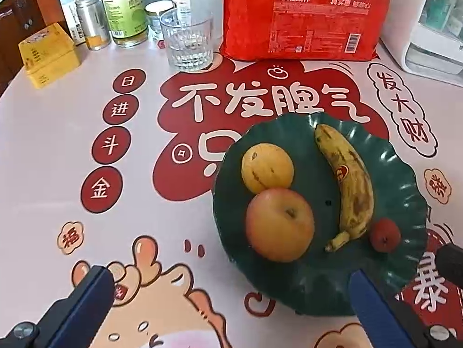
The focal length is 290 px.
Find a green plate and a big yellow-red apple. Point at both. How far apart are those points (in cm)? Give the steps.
Green plate: at (312, 285), depth ≈ 25.2 cm
Big yellow-red apple: at (278, 217), depth ≈ 23.5 cm
Difference in the image plane ≈ 7.7 cm
Depth difference = 25.2 - 23.5 = 1.7 cm
Straight-line distance = sqrt(difference in the image plane^2 + depth difference^2) = sqrt(7.7^2 + 1.7^2) = 7.9 cm
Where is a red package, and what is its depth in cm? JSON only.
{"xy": [273, 18], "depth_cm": 36.8}
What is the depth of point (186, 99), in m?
0.396
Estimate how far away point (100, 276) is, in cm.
9.8
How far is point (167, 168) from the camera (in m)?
0.334
